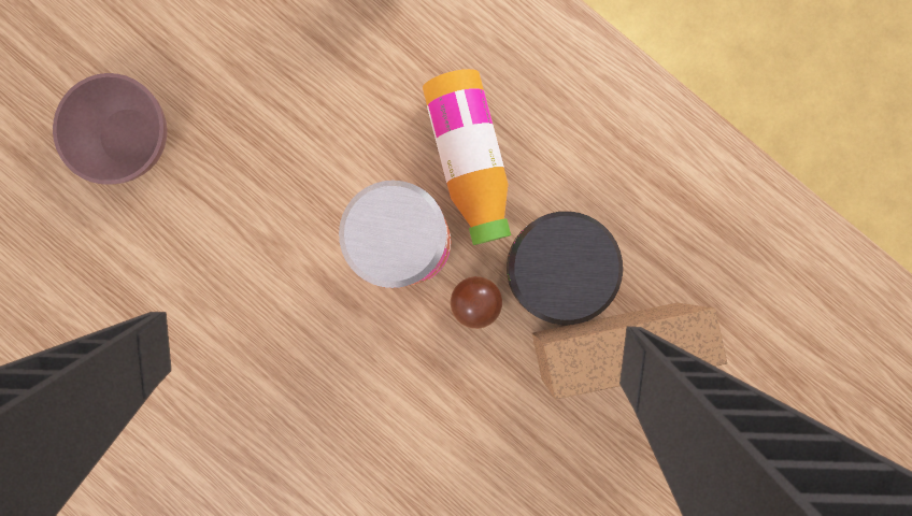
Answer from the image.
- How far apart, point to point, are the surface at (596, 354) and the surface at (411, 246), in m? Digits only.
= 0.145
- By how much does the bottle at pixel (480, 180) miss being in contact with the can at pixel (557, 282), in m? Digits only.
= 0.004
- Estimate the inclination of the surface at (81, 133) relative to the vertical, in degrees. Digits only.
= 36
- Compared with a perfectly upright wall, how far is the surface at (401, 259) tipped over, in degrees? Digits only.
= 90
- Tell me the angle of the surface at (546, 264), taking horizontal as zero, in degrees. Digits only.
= 0
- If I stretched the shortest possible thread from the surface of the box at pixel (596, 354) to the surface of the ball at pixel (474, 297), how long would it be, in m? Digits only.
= 0.031
